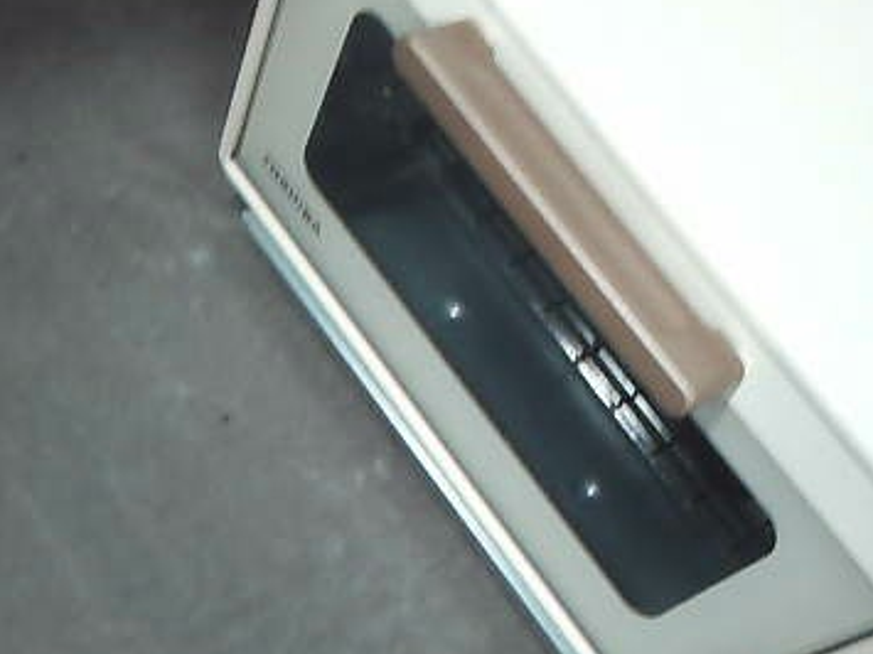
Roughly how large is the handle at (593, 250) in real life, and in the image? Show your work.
True size ≈ 13.1 cm
Edge pixels: (421, 31), (709, 396)
Apparent size = √((709 − 421)² + (396 − 31)²) = 465 px
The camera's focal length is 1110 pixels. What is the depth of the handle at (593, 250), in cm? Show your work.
Distance from the camera = focal length × true size / apparent size = 1110 × 13.1 / 465 = 31.3 cm
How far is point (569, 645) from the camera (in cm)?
43.9
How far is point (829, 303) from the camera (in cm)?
30.6
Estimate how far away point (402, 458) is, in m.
0.480
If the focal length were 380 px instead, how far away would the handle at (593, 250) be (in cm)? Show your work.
Distance from the camera = focal length × true size / apparent size = 380 × 13.1 / 465 = 10.7 cm
